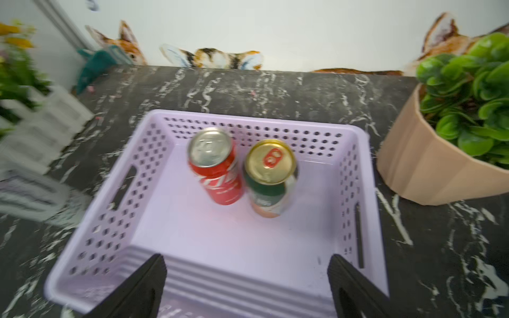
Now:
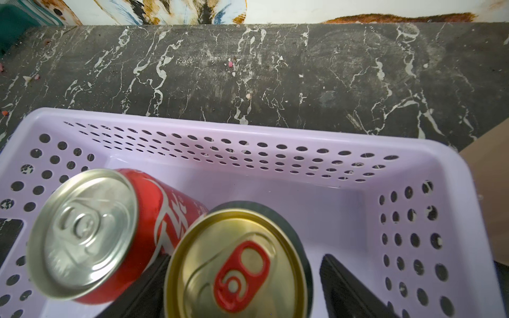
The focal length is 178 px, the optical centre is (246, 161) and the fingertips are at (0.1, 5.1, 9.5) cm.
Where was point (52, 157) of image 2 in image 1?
[153, 137]
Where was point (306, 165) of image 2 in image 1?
[299, 144]
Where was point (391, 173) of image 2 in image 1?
[341, 147]
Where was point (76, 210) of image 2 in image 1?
[204, 141]
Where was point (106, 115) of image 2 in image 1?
[193, 113]
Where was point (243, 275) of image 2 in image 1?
[273, 157]
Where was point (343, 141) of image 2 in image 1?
[315, 126]
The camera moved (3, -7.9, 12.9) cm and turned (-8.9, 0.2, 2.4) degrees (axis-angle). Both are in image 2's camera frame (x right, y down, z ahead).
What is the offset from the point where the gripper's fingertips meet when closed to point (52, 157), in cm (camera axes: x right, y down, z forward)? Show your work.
Same point in image 1: (153, 137)
Lens distortion: small
Without the rotation = (153, 137) rotated by (8.9, -0.2, -2.4) degrees = (148, 112)
Disparity in x = 148 − 52 = 96 px
Pixels from centre = 148 − 246 = -98 px
Depth = (focal length × move right − pixels from centre × move ahead) / disparity = (178 × 3 − (-98) × 12.9) / 96 = (534 − (-1264.2)) / 96 = 1798.2 / 96 = 18.7 cm
Right of the camera = (x − centre x) × depth / focal length = (52 − 246) × 18.7 / 178 = -20.4 cm
Down from the camera = (y − centre y) × depth / focal length = (157 − 161) × 18.7 / 178 = -0.4 cm
From the fingertips = (right, down, depth) − fingertips = (-20.4, -0.4, 18.7) − (0.1, 5.1, 9.5) = (-20.5, -5.5, 9.2) cm
Between the fingers? no
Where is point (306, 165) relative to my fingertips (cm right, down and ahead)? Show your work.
Same point in image 1: (299, 144)
Lens distortion: small
Without the rotation = (299, 144) rotated by (8.9, -0.2, -2.4) degrees = (298, 113)
Disparity in y = 113 − 165 = -52 px
Pixels from centre = 113 − 161 = -48 px
Depth = (focal length × move down − pixels from centre × move ahead) / disparity = (178 × (-7.9) − (-48) × 12.9) / (-52) = (-1406.2 − (-619.2)) / (-52) = -787 / (-52) = 15.1 cm
Right of the camera = (x − centre x) × depth / focal length = (306 − 246) × 15.1 / 178 = 5.1 cm
Down from the camera = (y − centre y) × depth / focal length = (165 − 161) × 15.1 / 178 = 0.3 cm
From the fingertips = (right, down, depth) − fingertips = (5.1, 0.3, 15.1) − (0.1, 5.1, 9.5) = (5.0, -4.8, 5.6) cm
Between the fingers? no
